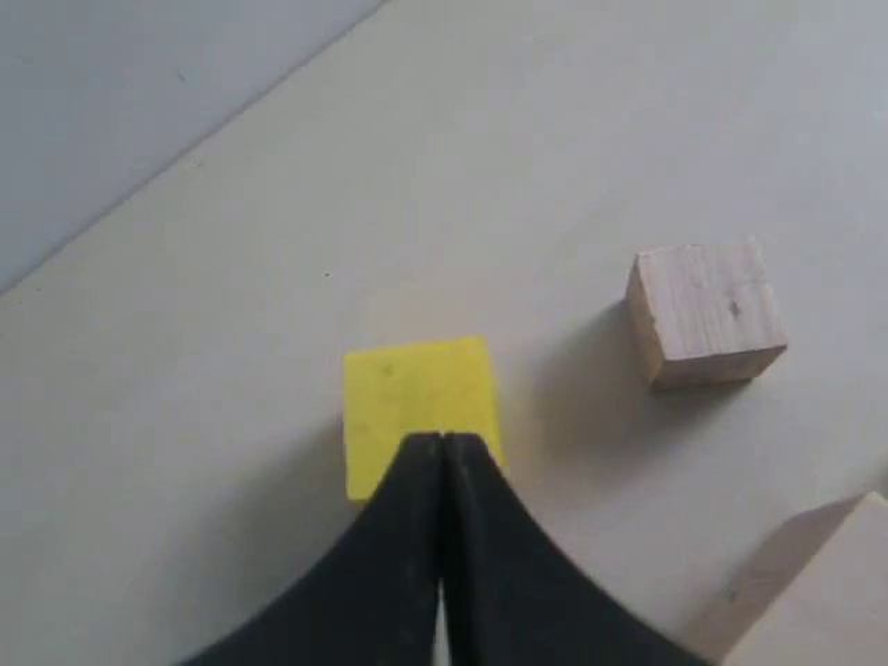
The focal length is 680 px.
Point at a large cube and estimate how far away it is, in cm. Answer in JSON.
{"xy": [817, 595], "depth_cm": 20.8}
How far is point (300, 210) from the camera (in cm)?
38.3
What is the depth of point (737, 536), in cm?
28.9
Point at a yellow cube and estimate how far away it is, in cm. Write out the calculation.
Pixel: (415, 407)
Opposite edges: (343, 430), (496, 411)
Apparent size = √((496 − 343)² + (430 − 411)²) = 154 px
True size ≈ 6.1 cm
Depth = focal length × true size / apparent size = 680 × 6.1 / 154 = 26.9 cm
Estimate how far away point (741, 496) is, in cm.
29.5
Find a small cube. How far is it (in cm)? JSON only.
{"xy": [705, 315], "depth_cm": 27.7}
